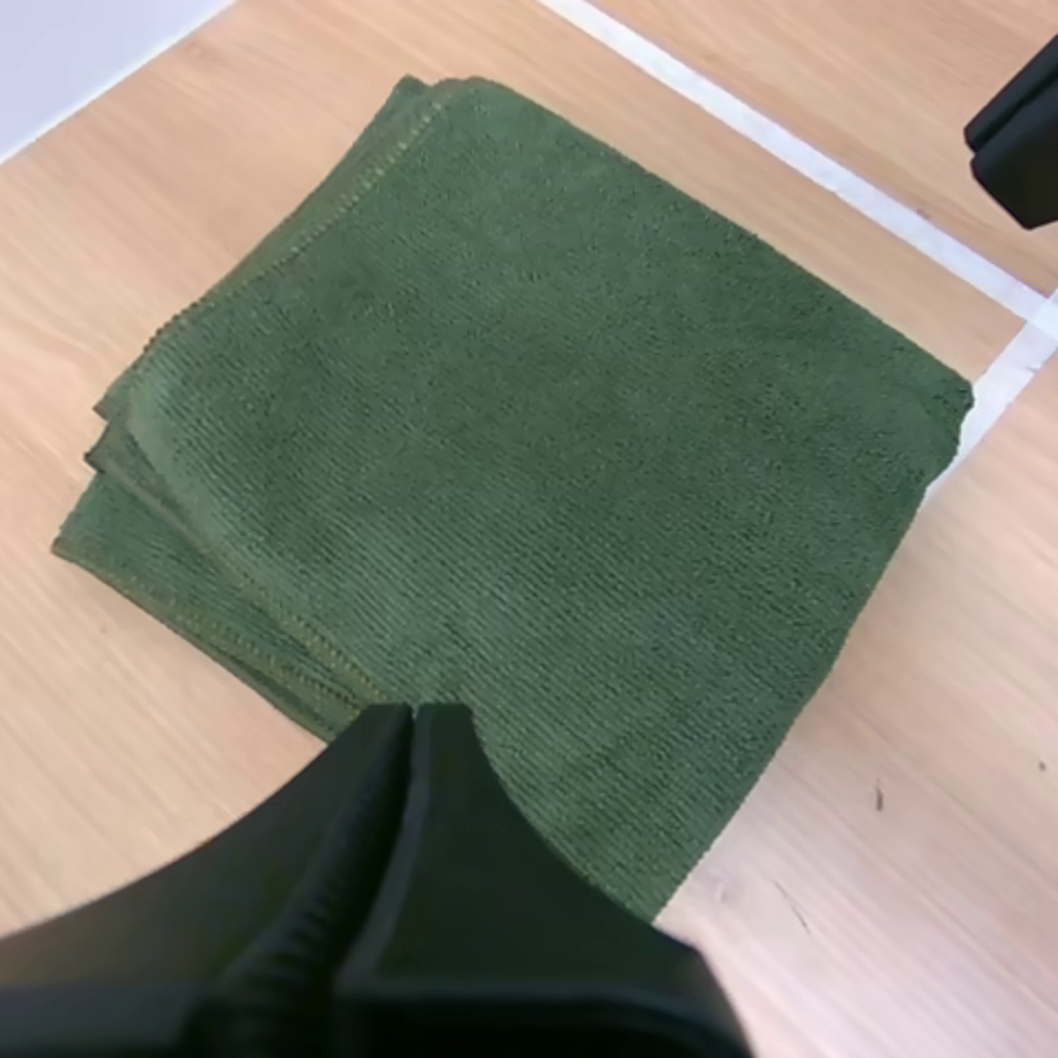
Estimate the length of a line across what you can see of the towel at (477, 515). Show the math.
Physical span: about 18.4 cm
Edges: (330, 737), (689, 198)
Apparent span = sqrt((689 - 330)^2 + (737 - 198)^2) = 648 px
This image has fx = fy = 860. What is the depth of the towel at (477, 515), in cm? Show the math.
Distance = focal length * physical span / apparent span = 860 * 18.4 / 648 = 24.4 cm
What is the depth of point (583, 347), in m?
0.24
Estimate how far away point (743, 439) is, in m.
0.22
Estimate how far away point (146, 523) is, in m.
0.23
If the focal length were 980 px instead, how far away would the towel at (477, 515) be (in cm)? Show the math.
Distance = focal length * physical span / apparent span = 980 * 18.4 / 648 = 27.8 cm
